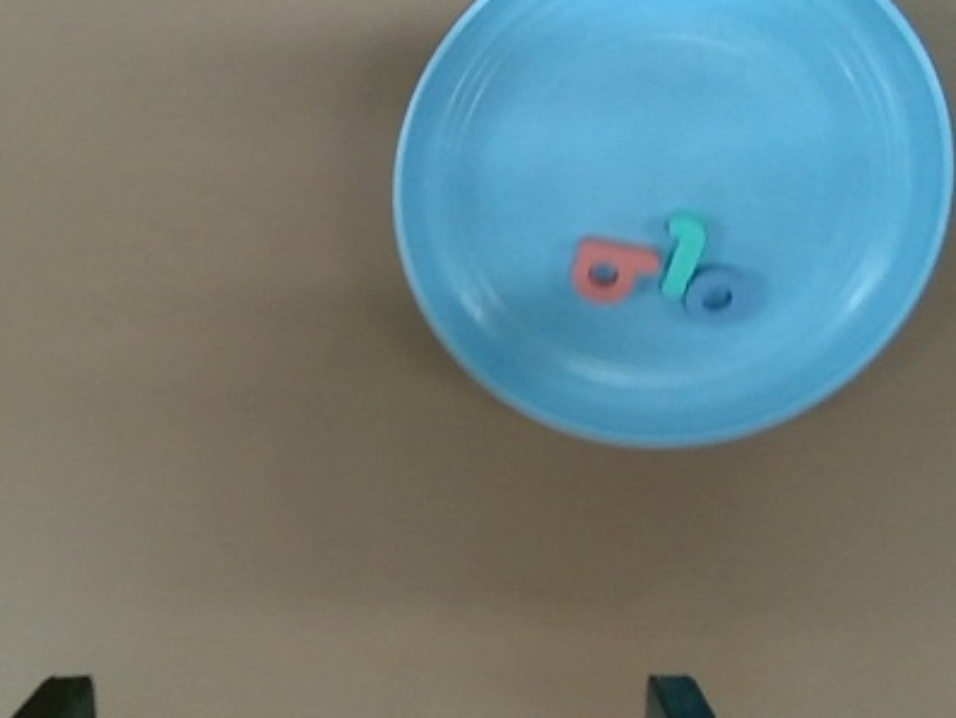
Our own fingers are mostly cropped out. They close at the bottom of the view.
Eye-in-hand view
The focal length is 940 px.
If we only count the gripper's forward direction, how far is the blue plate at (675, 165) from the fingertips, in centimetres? 19.6
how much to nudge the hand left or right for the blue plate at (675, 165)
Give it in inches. 4.0 right
